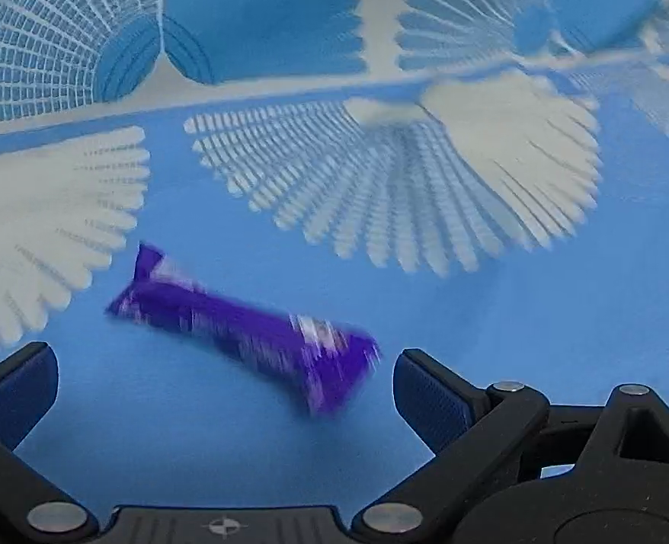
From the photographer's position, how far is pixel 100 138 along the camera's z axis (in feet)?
0.99

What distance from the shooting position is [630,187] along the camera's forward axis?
12.36 inches

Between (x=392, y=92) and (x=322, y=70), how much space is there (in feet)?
0.16

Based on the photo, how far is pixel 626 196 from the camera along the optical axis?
1.014ft

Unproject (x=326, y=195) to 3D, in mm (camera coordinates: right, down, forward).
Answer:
(-4, -39, 293)

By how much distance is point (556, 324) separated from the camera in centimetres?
24.8

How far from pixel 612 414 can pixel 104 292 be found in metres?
0.22

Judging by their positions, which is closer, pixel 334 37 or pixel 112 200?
pixel 112 200

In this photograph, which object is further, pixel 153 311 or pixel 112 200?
pixel 112 200

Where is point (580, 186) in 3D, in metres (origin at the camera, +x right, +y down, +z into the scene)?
(0.145, -0.046, 0.309)

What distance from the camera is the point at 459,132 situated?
329 mm

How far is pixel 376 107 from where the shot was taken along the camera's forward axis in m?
0.35

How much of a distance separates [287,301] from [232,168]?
95mm

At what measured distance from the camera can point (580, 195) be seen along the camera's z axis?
30.5cm

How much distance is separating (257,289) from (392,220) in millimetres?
79

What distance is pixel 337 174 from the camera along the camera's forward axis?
30.4 cm

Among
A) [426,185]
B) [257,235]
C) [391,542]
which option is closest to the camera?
[391,542]

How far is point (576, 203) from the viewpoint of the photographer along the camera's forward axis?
0.30 meters

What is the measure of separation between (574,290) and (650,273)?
0.05 m

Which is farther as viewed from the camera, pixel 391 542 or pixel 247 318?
pixel 247 318

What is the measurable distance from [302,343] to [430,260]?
3.57 inches

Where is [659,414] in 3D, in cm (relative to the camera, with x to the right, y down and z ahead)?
(5.7, 2.5, 8.5)

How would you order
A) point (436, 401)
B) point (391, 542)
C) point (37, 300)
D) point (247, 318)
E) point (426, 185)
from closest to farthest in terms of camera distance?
1. point (391, 542)
2. point (436, 401)
3. point (247, 318)
4. point (37, 300)
5. point (426, 185)
